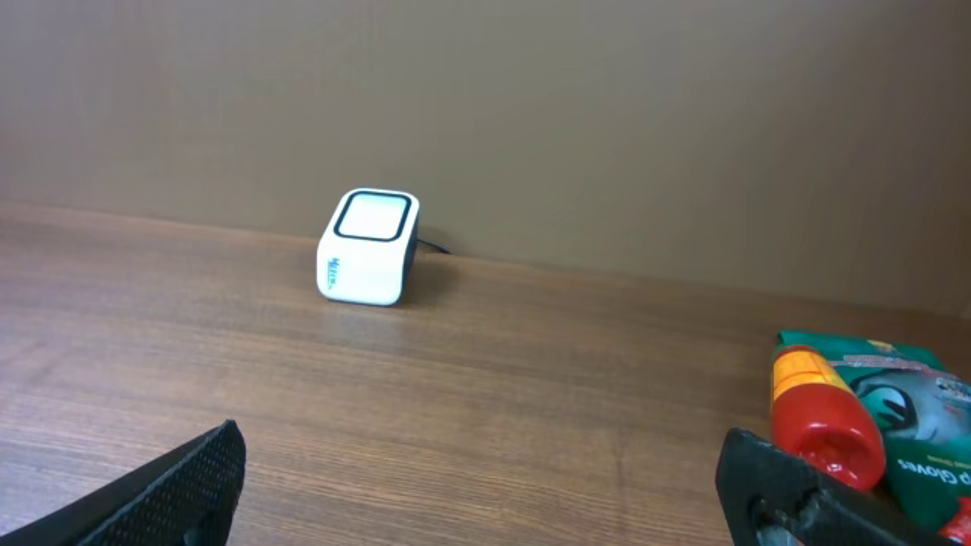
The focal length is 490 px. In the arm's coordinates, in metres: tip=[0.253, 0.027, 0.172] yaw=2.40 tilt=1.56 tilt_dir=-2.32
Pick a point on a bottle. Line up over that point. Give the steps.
Bottle: pixel (824, 426)
Where the gripper would land: below the image
Error right in the image ~ 0.231 m
Error up in the image ~ 0.170 m
Image right, in the arm's axes = (cos(yaw), sin(yaw)) = (cos(2.40), sin(2.40)) = (-0.737, 0.675)
Image up, in the arm's axes = (-sin(yaw), cos(yaw)) = (-0.675, -0.737)
Move = error right * image right + error up * image up = 0.231 * (-0.737, 0.675) + 0.170 * (-0.675, -0.737) = (-0.285, 0.031) m
Target = tip + move = (0.253, 0.027) + (-0.285, 0.031) = (-0.032, 0.058) m
Length of the move = sqrt((-0.285)**2 + 0.031**2) = 0.287 m
Lined up before the move (within 0.02 m)? 0.287 >= 0.02, so no
